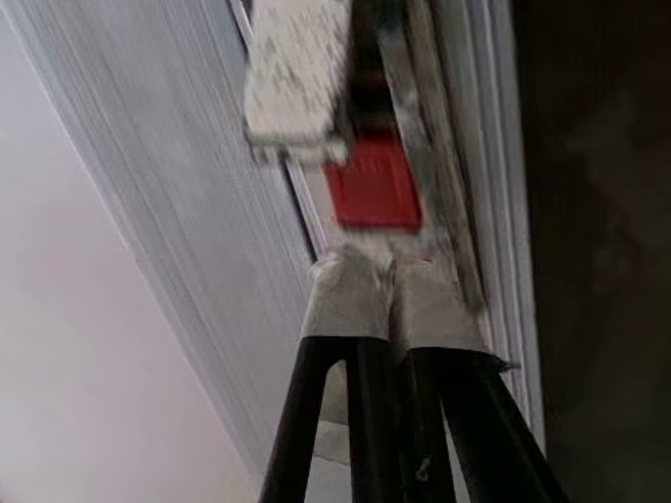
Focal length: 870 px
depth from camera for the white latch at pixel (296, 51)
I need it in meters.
~0.107 meters
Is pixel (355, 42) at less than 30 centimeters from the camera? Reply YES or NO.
YES
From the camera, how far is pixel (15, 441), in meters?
~0.877 meters
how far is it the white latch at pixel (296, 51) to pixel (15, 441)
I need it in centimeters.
~86.5 centimeters
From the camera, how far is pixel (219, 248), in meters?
~0.166 meters
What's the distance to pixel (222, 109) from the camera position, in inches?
~5.5 inches
